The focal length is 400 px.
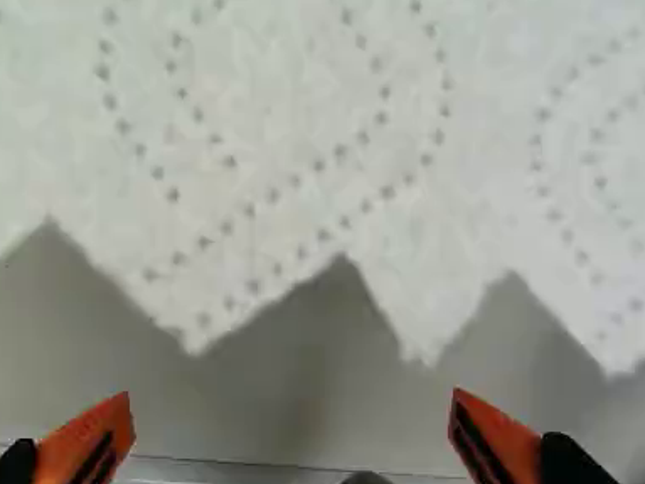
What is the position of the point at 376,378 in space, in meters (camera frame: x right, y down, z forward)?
(0.042, 0.109, 0.311)

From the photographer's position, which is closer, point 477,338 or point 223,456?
point 477,338

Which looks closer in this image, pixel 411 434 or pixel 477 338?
pixel 477 338

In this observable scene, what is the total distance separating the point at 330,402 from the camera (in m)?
0.318

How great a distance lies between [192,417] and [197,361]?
0.064 metres

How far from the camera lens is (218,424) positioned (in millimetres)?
322

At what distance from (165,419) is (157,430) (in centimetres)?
1.8

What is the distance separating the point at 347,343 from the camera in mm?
295

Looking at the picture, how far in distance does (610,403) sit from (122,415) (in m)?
0.378

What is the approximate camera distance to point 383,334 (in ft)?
0.961

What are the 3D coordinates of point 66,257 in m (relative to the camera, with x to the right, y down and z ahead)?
(-0.168, 0.010, 0.251)

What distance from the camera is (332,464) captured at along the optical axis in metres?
0.353

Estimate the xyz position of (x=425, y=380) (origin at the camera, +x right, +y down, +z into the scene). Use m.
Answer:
(0.081, 0.110, 0.315)

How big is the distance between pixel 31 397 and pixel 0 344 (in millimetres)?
55

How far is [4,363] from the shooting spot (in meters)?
0.282

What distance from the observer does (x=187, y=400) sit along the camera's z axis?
0.308 metres

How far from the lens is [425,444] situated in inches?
13.69

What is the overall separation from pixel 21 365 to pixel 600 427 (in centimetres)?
48.8

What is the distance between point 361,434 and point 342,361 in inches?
3.41

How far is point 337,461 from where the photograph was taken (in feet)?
1.153
